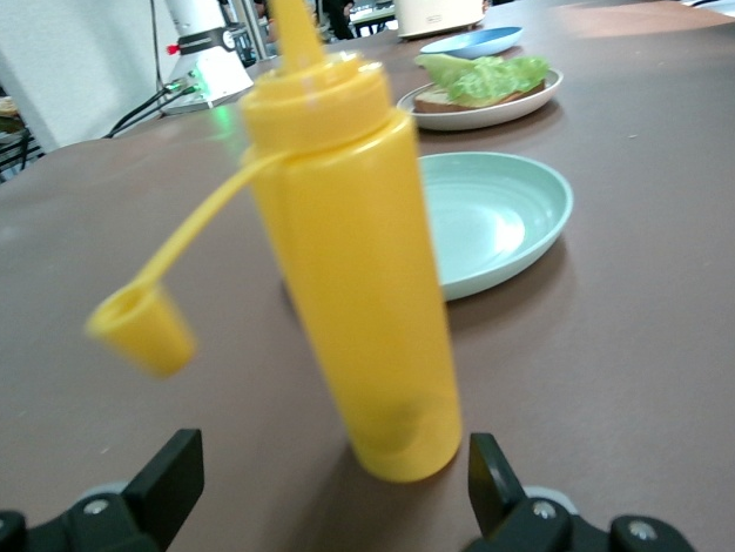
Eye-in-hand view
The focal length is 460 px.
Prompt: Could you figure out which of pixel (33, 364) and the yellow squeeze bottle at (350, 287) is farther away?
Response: Pixel (33, 364).

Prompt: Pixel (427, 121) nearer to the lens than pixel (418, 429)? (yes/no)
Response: No.

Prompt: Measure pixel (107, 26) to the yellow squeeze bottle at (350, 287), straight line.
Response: About 144.5 centimetres.

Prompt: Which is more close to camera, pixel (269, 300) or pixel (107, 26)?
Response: Pixel (269, 300).

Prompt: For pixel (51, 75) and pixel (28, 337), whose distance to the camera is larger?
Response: Pixel (51, 75).

